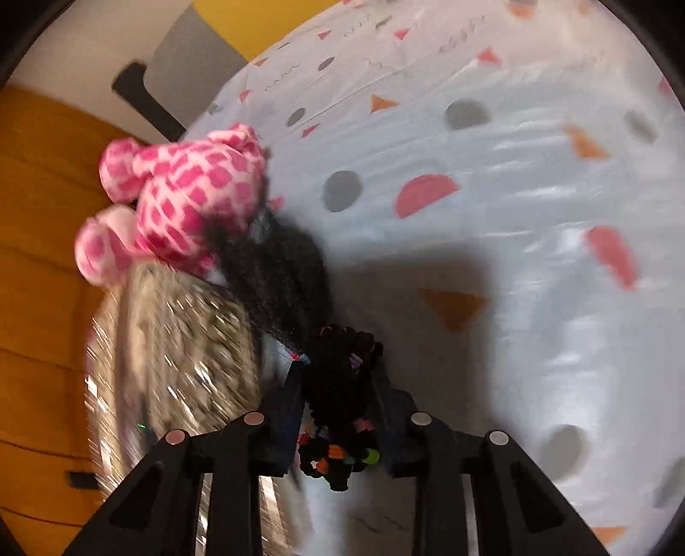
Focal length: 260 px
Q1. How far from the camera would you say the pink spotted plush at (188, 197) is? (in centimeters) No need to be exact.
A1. 13

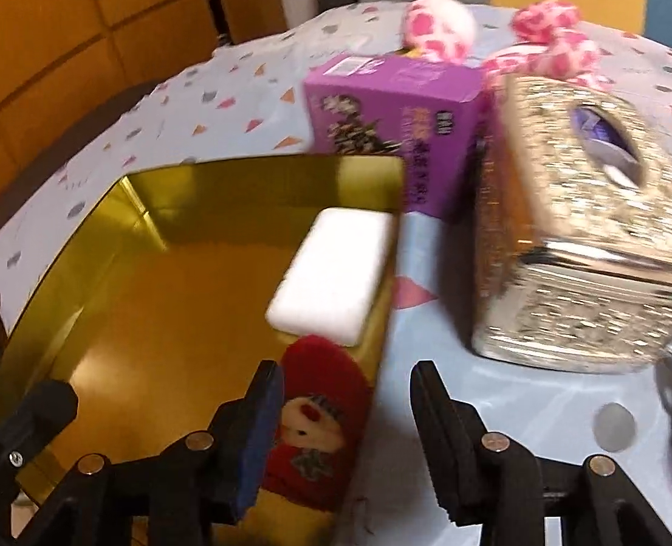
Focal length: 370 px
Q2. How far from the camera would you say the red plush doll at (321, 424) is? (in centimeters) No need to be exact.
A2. 16

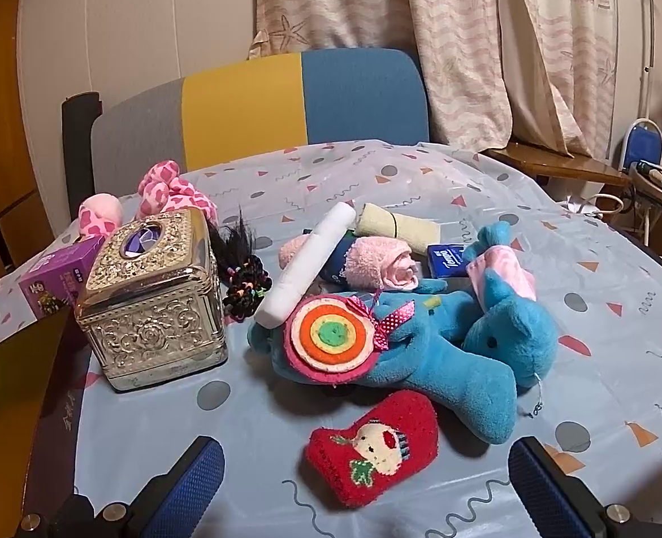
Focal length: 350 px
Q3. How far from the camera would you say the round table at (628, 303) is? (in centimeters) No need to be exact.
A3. 32

